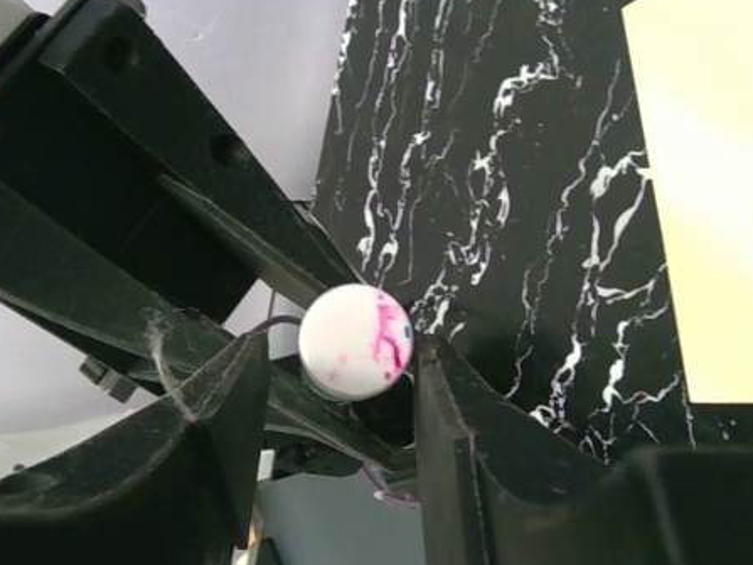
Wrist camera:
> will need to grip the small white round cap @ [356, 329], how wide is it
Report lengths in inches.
I'd put it at 0.8in.
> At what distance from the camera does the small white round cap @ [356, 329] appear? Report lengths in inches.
Roughly 5.3in from the viewpoint.
